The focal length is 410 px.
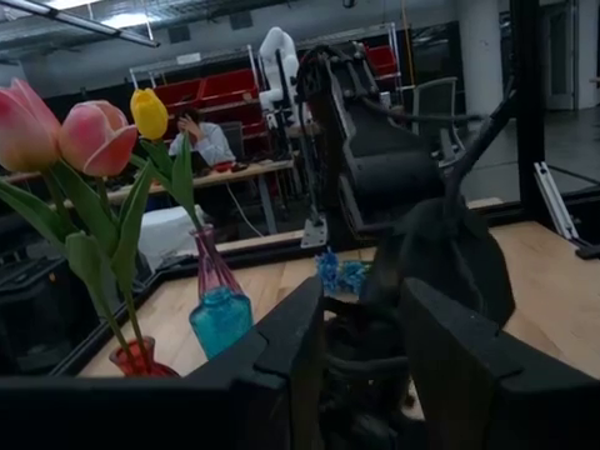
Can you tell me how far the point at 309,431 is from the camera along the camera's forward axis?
0.265 ft

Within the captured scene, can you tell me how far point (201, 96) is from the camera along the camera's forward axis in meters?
3.67

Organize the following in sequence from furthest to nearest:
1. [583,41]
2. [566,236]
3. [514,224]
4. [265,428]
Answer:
[583,41] → [514,224] → [566,236] → [265,428]

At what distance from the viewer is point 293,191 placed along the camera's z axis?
11.784 ft

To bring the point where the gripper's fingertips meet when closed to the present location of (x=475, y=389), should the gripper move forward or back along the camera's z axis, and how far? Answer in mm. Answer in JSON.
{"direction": "back", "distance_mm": 44}

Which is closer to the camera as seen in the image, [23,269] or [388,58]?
[23,269]

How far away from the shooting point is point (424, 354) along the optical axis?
0.284 ft

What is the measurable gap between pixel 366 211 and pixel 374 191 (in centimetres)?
1.7

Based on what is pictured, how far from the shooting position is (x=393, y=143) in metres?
0.34

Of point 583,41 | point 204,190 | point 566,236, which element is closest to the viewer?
point 566,236

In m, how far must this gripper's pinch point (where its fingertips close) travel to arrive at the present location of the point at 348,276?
0.52

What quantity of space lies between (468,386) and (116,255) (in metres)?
0.27

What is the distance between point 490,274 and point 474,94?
503.2 centimetres

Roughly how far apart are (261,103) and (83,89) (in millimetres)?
2981

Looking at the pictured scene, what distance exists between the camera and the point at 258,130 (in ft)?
11.83

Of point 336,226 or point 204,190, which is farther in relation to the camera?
point 204,190

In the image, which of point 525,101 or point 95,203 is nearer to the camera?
point 95,203

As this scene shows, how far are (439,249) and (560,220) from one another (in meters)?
0.57

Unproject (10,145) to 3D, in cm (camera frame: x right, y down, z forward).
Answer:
(-15.2, -4.2, 22.4)

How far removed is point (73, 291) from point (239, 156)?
1592mm

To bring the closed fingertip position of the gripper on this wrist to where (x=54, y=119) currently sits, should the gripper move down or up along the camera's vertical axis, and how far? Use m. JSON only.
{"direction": "up", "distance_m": 0.080}

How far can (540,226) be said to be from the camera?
706 mm

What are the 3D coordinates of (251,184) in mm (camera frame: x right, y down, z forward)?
(-397, -342, 3463)

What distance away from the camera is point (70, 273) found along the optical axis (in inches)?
101.40

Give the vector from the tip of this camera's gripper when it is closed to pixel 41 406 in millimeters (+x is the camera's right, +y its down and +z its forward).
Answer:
(-41, -4, -71)

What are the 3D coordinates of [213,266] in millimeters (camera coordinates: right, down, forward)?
(-118, 58, 567)

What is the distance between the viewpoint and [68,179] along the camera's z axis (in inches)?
9.84
